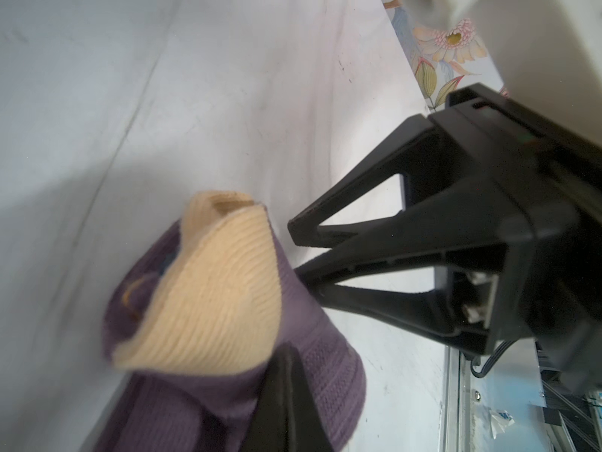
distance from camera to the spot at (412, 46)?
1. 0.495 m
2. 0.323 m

1. 0.495 m

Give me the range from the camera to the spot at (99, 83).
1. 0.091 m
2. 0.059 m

1. 0.091 m

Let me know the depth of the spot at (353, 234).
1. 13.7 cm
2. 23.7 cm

1. 13.7 cm

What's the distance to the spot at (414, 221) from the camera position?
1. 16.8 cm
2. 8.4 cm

2. 8.4 cm

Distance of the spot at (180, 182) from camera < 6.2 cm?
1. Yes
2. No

2. No

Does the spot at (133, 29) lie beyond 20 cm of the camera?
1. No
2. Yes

1. No

